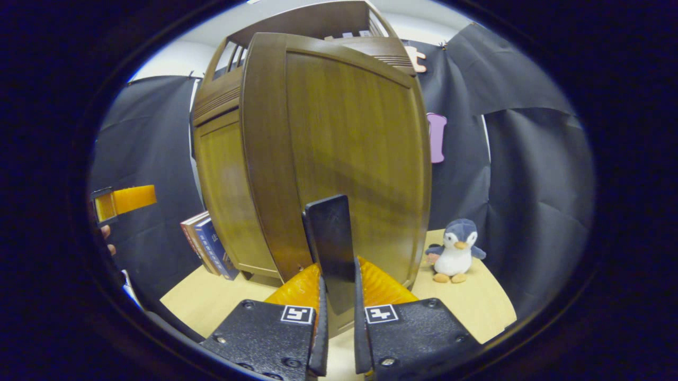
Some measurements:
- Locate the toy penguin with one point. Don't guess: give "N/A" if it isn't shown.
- (455, 251)
